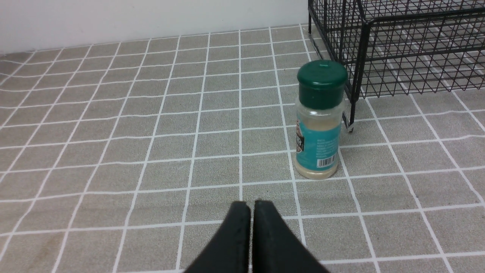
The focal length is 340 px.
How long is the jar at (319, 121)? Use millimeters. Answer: Roughly 106 millimeters.
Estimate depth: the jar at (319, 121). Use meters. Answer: Roughly 0.268 meters.
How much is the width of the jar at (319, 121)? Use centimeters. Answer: Roughly 3.5 centimeters.
